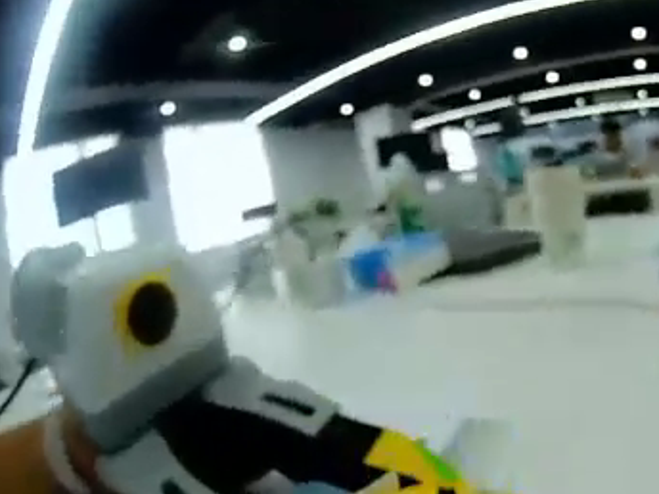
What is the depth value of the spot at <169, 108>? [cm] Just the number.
439.9

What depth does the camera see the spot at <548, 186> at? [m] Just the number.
0.451

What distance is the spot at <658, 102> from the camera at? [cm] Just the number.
387.8

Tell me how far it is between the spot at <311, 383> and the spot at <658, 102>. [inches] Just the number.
233.3

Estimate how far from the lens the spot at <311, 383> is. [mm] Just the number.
307

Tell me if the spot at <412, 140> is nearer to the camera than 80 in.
no

